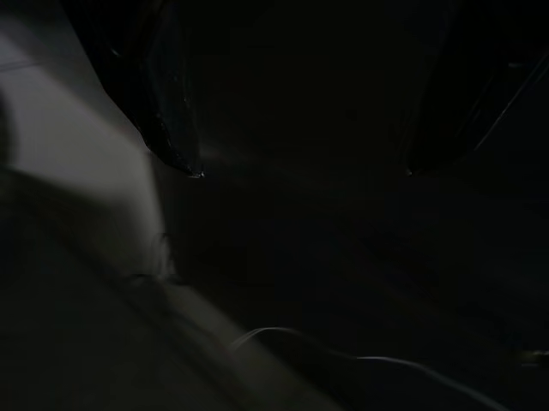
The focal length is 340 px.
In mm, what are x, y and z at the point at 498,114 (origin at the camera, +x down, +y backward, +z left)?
(-21, -73, -49)

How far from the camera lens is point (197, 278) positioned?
2.784 ft

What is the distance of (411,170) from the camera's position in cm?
10.8

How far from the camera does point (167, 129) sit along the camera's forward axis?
83 mm

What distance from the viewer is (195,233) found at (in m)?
0.803

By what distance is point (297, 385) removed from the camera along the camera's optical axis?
0.860 m

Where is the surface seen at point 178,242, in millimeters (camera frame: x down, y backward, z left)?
(75, -830, 235)

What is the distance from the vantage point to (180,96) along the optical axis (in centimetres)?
8.3

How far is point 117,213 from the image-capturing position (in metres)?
0.841

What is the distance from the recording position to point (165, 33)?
6.9cm

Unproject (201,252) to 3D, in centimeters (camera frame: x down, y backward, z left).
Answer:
(9.7, -81.6, 17.7)

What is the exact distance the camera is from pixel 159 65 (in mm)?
72
